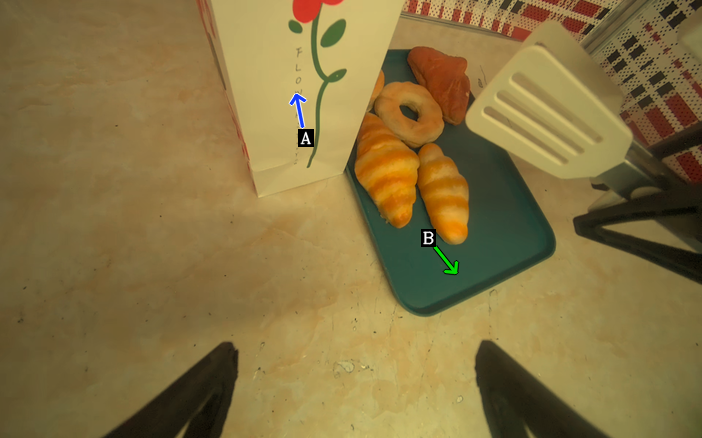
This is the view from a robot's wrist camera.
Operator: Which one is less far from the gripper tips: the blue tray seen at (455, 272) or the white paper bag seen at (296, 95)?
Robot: white paper bag
